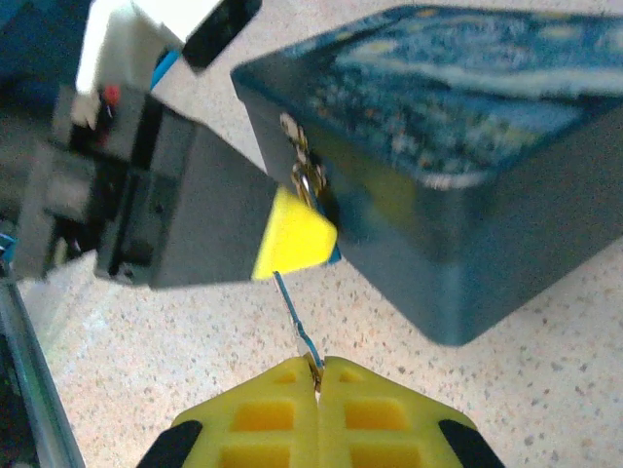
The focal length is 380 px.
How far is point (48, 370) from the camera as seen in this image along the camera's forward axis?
1.198 feet

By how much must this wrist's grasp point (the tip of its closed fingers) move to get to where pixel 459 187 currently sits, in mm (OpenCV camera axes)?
(36, -47, 4)

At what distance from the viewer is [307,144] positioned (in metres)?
0.155

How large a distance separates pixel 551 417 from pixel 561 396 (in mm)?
10

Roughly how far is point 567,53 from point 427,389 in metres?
0.157

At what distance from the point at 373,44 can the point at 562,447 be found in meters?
0.200

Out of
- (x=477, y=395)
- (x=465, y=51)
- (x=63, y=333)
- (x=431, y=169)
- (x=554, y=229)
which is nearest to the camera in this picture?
(x=431, y=169)

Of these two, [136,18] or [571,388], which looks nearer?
[136,18]

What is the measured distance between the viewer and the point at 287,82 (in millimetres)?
175

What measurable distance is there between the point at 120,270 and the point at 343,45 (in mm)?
154

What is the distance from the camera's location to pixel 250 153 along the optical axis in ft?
1.218

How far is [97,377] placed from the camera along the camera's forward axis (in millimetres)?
324

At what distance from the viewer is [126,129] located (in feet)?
0.401

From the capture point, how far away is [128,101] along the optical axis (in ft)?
0.397

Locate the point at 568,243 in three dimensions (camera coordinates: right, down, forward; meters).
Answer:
(0.094, 0.002, 0.139)

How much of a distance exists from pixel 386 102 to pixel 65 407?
0.362 meters

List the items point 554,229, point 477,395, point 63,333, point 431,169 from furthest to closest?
point 63,333
point 477,395
point 554,229
point 431,169

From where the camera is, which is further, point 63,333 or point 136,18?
point 63,333

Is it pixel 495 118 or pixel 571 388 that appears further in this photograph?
pixel 571 388

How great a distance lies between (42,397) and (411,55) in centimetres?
41.5

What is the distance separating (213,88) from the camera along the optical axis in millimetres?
489

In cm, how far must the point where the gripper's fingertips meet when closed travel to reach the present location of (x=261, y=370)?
16.4

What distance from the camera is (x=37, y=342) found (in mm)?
401

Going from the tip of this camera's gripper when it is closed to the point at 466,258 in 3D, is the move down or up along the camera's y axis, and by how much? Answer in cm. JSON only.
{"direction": "up", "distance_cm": 2.9}

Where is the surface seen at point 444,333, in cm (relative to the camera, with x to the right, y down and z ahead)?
(4.8, 3.5, 13.8)

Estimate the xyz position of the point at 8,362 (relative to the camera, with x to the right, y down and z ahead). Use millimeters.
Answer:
(-321, 131, 398)

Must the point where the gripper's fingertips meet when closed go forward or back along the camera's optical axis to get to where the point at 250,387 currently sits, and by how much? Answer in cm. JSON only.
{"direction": "back", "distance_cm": 1.7}
